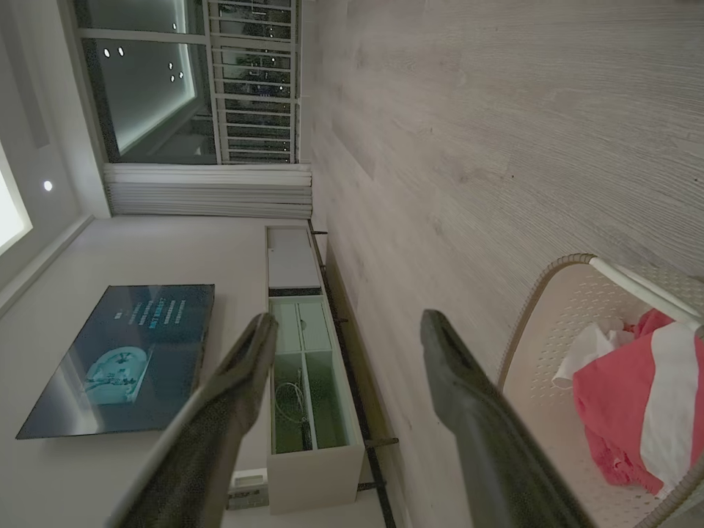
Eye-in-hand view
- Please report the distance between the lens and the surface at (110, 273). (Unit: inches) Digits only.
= 113.2
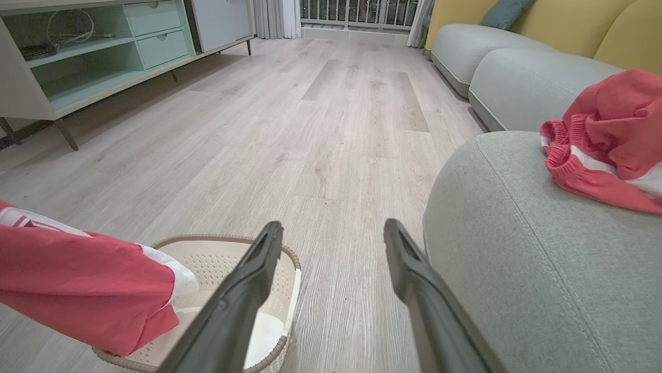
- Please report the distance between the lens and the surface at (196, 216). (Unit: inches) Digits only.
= 30.7
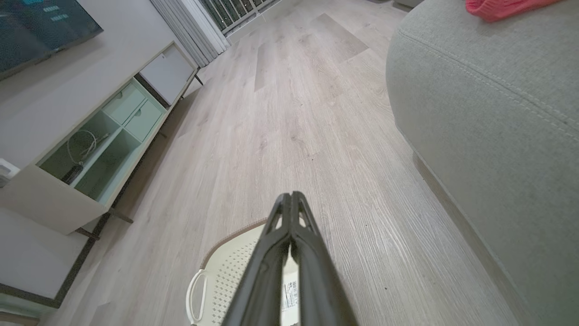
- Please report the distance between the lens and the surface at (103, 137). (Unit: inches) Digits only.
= 55.2
